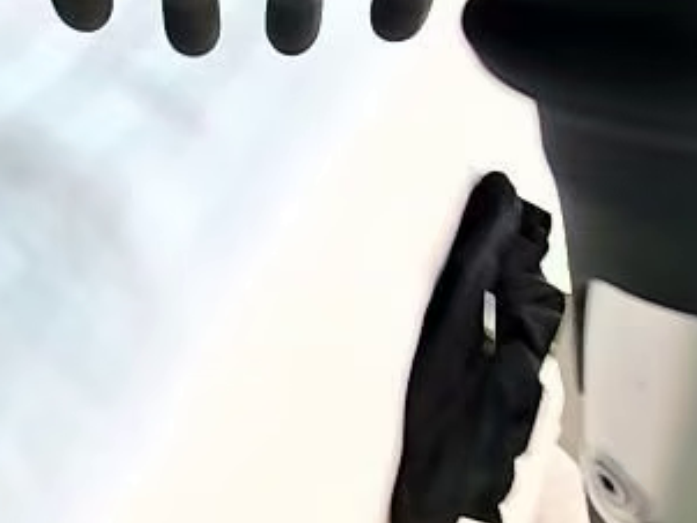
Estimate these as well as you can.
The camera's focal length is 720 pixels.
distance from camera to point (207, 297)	330 millimetres
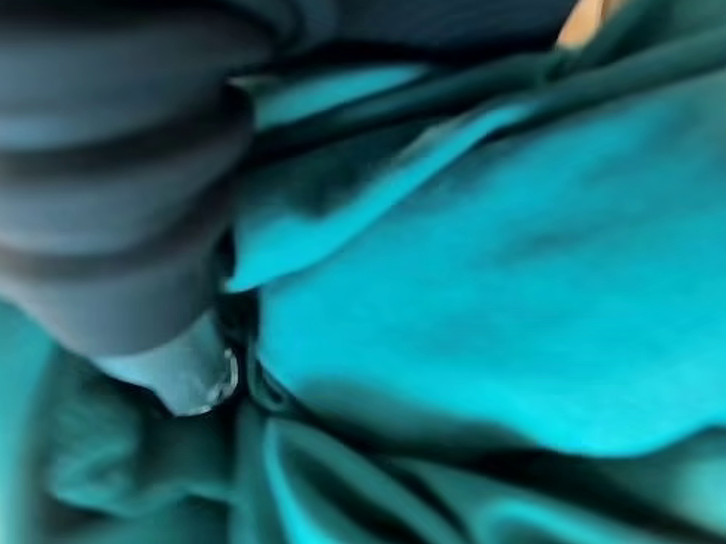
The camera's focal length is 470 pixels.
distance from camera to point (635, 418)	79 millimetres
